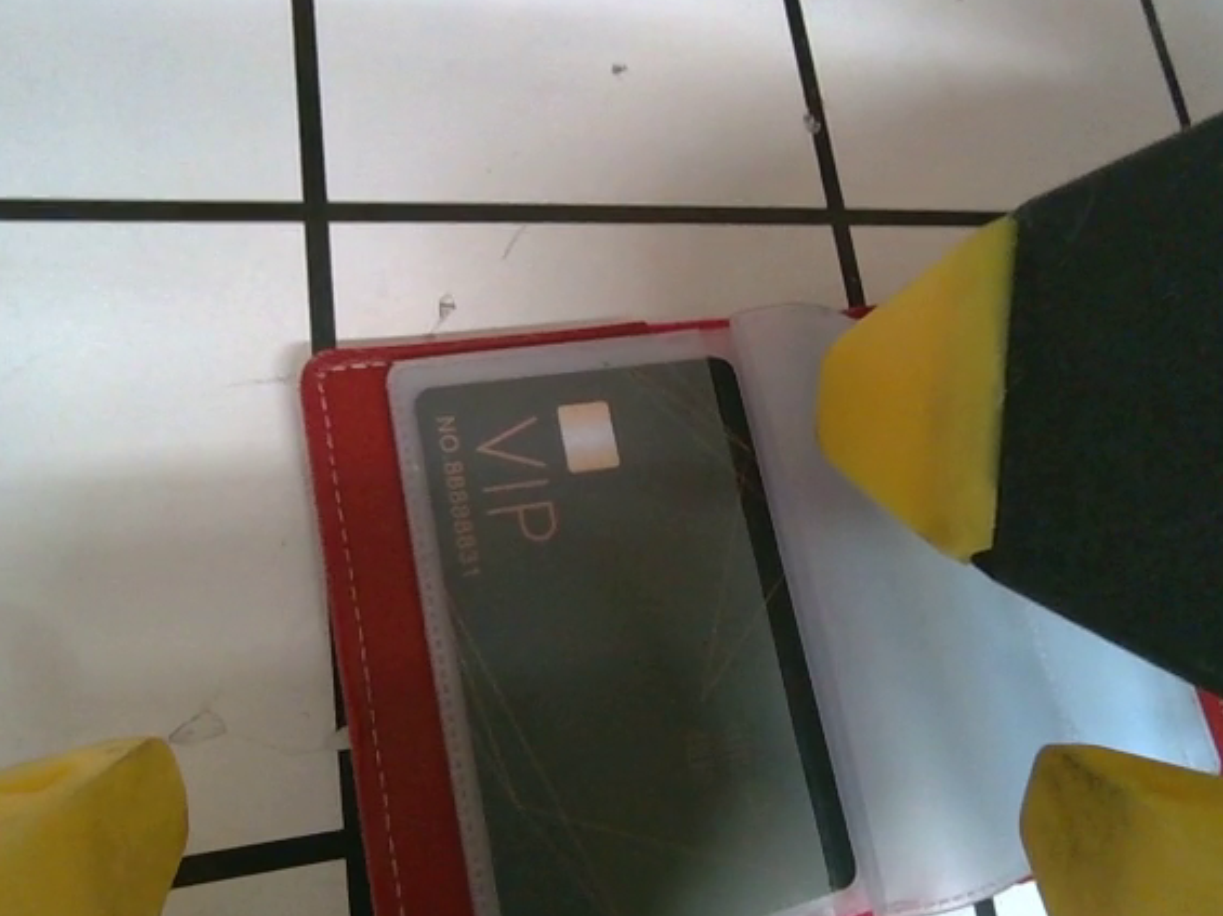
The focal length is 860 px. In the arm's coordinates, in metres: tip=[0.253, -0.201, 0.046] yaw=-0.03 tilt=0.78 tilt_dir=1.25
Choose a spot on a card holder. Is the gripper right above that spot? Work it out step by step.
Card holder: pixel (369, 685)
Where the gripper would land: (545, 769)
Gap right in the image ≈ -0.024 m
Gap up in the image ≈ 0.011 m
Image right, in the arm's axes = (cos(yaw), sin(yaw)) = (cos(-0.03), sin(-0.03)) = (1.000, -0.030)
Image up, in the arm's axes = (-sin(yaw), cos(yaw)) = (0.030, 1.000)
Move = gap right × image right + gap up × image up = -0.024 × (1.000, -0.030) + 0.011 × (0.030, 1.000) = (-0.024, 0.012) m
Target = tip + move = (0.253, -0.201) + (-0.024, 0.012) = (0.229, -0.189) m
Distance to move = √((-0.024)² + 0.012²) = 0.027 m
Lined up (within 0.02 m)? 0.027 ≥ 0.02, so no
